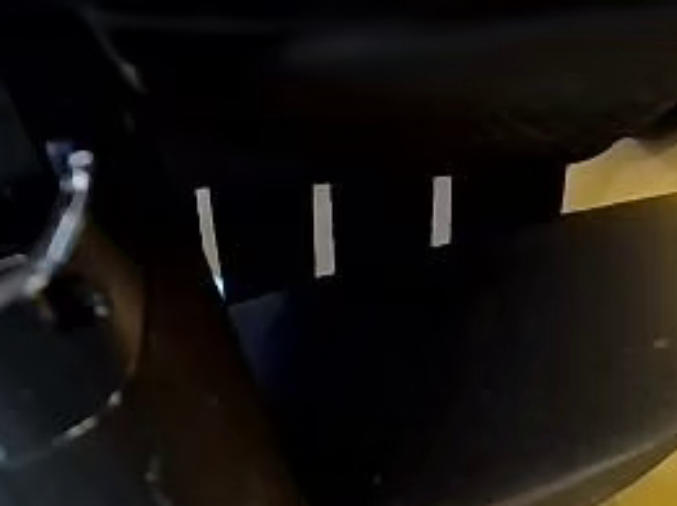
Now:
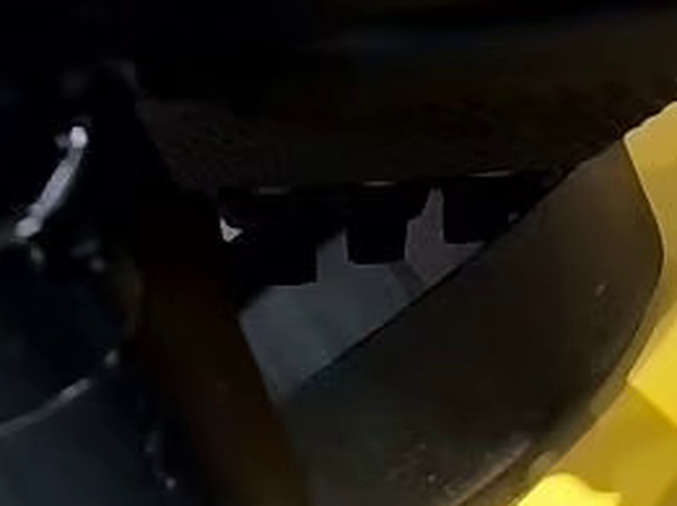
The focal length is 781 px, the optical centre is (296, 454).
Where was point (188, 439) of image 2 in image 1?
on the gripper
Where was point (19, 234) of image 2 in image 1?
on the gripper
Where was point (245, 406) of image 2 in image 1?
on the gripper
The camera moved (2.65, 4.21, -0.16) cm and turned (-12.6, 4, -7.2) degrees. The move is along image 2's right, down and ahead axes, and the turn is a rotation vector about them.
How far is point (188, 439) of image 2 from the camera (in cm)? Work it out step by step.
In image 1: it moves with the camera, so can't triangulate
Depth: about 6.2 cm
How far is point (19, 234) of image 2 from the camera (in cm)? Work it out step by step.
In image 1: it moves with the camera, so can't triangulate
Depth: about 5.2 cm
